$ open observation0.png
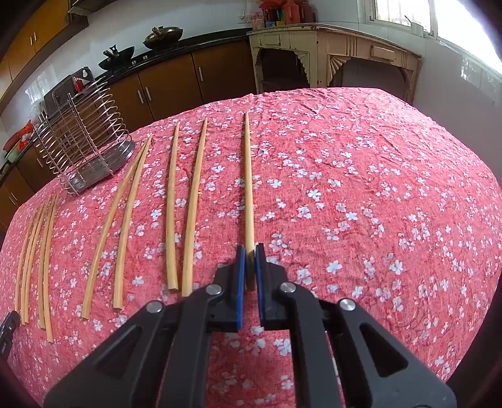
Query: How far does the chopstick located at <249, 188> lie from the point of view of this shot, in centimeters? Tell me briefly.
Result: It's roughly 16.5 centimetres from the lens.
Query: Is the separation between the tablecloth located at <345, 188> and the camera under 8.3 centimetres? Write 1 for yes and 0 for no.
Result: 0
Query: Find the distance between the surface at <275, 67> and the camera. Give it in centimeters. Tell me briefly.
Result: Roughly 110.3 centimetres.
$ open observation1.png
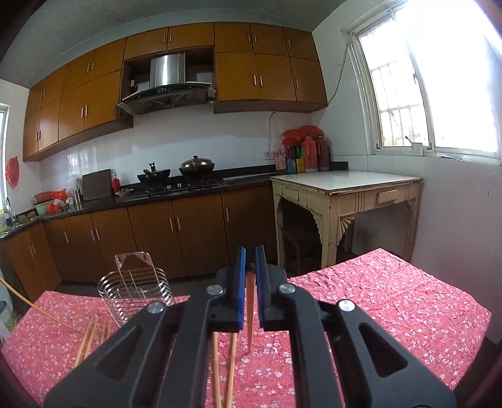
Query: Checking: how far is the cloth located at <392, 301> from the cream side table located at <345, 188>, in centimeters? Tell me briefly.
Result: approx 49.0 centimetres
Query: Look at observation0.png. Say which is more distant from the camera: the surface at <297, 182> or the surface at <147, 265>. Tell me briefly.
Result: The surface at <297, 182> is further away.
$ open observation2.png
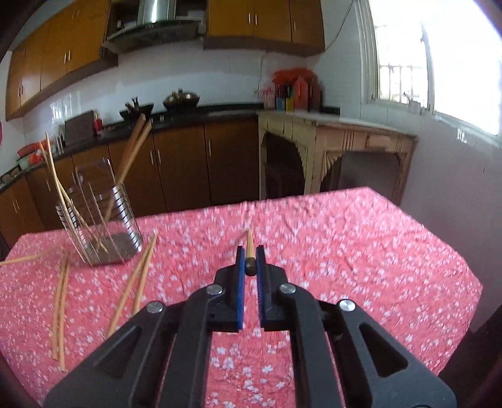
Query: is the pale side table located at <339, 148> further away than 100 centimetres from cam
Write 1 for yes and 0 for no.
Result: 0
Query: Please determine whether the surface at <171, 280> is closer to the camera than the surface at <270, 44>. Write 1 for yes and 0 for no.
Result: 1
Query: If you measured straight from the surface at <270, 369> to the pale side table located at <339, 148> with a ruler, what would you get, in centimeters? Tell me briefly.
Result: ~75.0 centimetres
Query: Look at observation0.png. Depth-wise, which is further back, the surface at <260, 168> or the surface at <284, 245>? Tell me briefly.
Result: Looks like the surface at <260, 168>.
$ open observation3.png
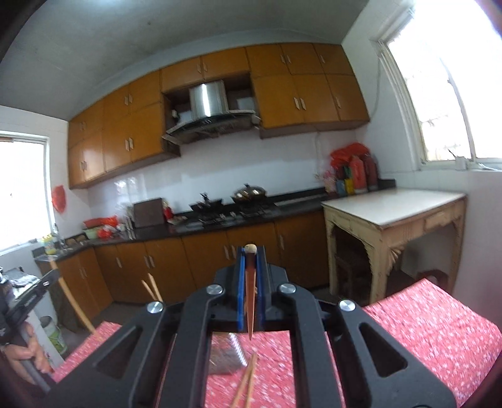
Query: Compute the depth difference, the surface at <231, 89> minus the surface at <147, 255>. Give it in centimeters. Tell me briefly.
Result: It's 29.7 centimetres farther away.
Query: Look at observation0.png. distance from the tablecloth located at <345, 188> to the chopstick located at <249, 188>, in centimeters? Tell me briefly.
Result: roughly 8.6 centimetres
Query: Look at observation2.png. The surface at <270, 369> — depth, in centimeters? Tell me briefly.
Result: The depth is 14.4 centimetres.
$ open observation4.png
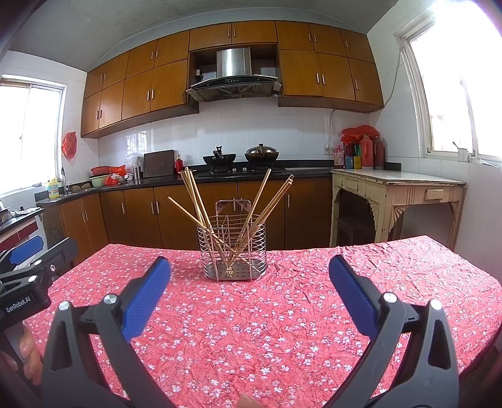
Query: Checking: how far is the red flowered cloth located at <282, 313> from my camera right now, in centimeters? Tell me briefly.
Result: 29.0 centimetres or so.
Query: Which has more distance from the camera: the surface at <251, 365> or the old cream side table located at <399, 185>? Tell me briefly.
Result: It would be the old cream side table located at <399, 185>.
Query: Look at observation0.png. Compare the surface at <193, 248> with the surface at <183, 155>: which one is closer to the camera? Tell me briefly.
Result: I'd say the surface at <193, 248>.
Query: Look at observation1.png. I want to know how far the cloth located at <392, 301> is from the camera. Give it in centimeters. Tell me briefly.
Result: 30.4 centimetres or so.
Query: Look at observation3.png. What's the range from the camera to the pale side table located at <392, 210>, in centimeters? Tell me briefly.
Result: I'd say 72.8 centimetres.
